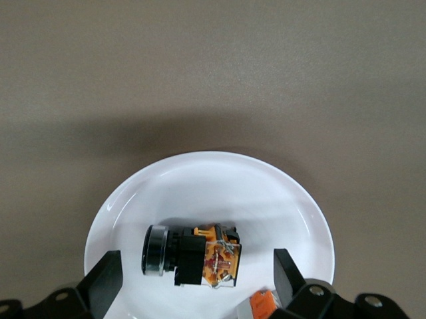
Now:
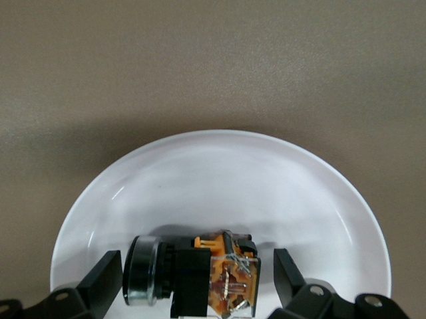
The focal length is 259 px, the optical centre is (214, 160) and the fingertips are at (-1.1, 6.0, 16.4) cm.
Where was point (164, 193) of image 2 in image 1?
[171, 193]
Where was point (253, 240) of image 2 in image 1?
[237, 232]
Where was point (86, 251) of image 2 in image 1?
[110, 235]
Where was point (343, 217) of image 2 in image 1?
[304, 218]
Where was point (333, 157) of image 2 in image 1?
[299, 173]
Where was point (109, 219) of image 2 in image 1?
[129, 212]
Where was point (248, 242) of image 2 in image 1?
[233, 233]
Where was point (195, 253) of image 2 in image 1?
[195, 239]
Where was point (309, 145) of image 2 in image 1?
[282, 163]
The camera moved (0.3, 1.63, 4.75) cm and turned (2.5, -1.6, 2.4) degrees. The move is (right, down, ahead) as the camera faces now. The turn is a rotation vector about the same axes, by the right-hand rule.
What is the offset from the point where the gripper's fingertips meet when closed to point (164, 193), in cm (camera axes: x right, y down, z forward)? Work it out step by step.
Same point in image 1: (171, 193)
Lens distortion: small
Without the rotation = (171, 193) rotated by (-2.5, 1.6, -2.4) degrees = (180, 206)
Disparity in x = 180 - 164 = 16 px
Pixels from centre = 180 - 214 = -34 px
Depth = (focal length × move right - pixels from centre × move ahead) / disparity = (259 × 0.3 - (-34) × 4.75) / 16 = (77.7 - (-161.5)) / 16 = 239.2 / 16 = 14.9 cm
Right of the camera = (x - centre x) × depth / focal length = (164 - 214) × 14.9 / 259 = -2.9 cm
Down from the camera = (y - centre y) × depth / focal length = (193 - 160) × 14.9 / 259 = 1.9 cm
From the fingertips = (right, down, depth) - fingertips = (-2.9, 1.9, 14.9) - (-1.1, 6.0, 16.4) = (-1.8, -4.1, -1.5) cm
Between the fingers? no
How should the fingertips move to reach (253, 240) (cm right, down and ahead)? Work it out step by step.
Same point in image 1: (237, 232)
Lens distortion: small
Without the rotation = (237, 232) rotated by (-2.5, 1.6, -2.4) degrees = (248, 243)
Disparity in x = 248 - 253 = -5 px, too small to triangulate
Depth by eye ≈ 15.2 cm
Right of the camera = (x - centre x) × depth / focal length = (253 - 214) × 15.2 / 259 = 2.3 cm
Down from the camera = (y - centre y) × depth / focal length = (240 - 160) × 15.2 / 259 = 4.7 cm
From the fingertips = (right, down, depth) - fingertips = (2.3, 4.7, 15.2) - (-1.1, 6.0, 16.4) = (3.4, -1.3, -1.2) cm
Between the fingers? maybe
